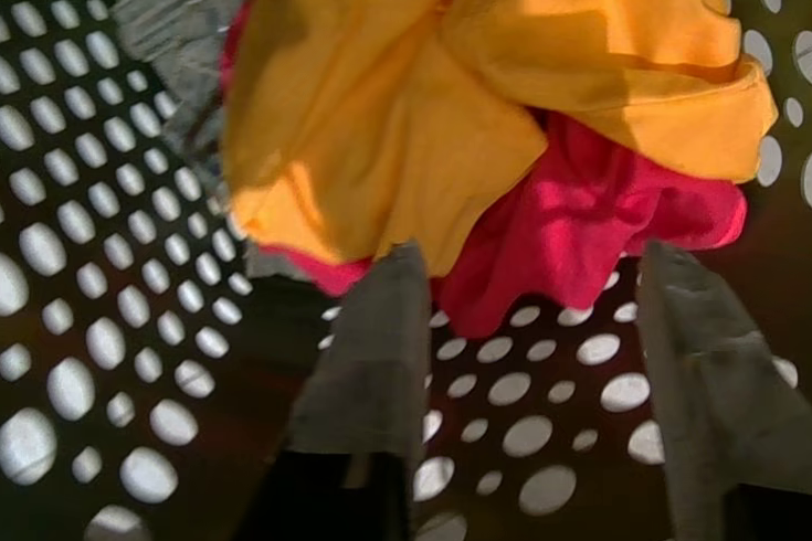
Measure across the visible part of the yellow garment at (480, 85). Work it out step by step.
Actual size ≈ 20.0 cm
Edges: (232, 85), (766, 85)
Size in pixels = 766 - 232 = 534 px
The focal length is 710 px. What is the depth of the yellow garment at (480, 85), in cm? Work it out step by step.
Depth = focal length * actual size / size in pixels = 710 * 20.0 / 534 = 26.6 cm
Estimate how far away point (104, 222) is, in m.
0.30
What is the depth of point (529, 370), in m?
0.29
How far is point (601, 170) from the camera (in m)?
0.28
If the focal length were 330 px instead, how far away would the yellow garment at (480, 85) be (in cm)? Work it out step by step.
Depth = focal length * actual size / size in pixels = 330 * 20.0 / 534 = 12.4 cm
